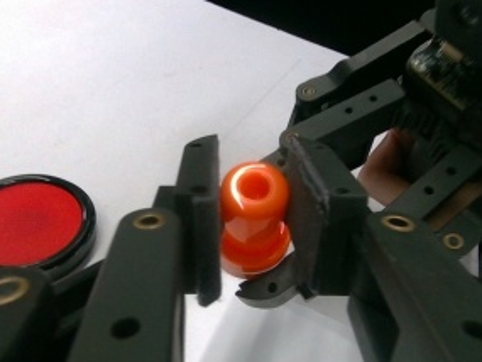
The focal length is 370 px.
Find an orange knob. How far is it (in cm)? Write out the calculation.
Position in the image: (254, 186)
Opposite edges: (254, 163), (256, 274)
Size in pixels = sqrt((256 - 254)^2 + (274 - 163)^2) = 111 px
True size: about 3.2 cm
Depth = focal length * true size / size in pixels = 370 * 3.2 / 111 = 10.7 cm
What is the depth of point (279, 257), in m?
0.11
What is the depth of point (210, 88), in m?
0.34
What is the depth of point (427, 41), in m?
0.14
